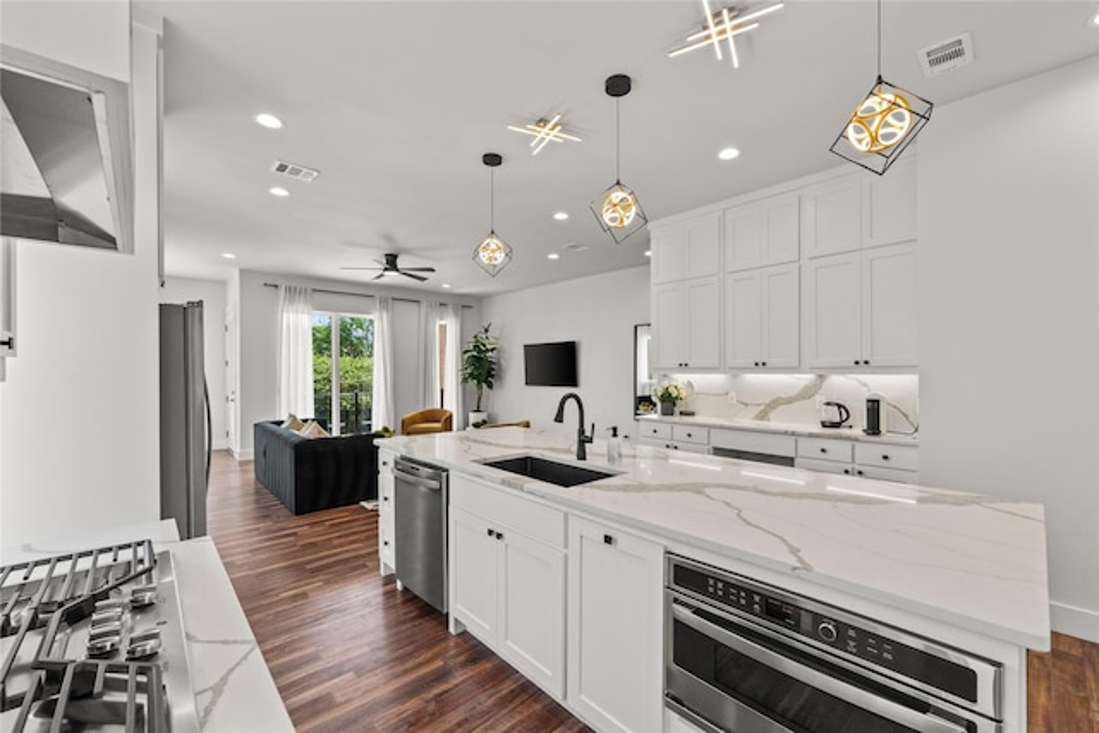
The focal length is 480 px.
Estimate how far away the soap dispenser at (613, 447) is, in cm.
235.0
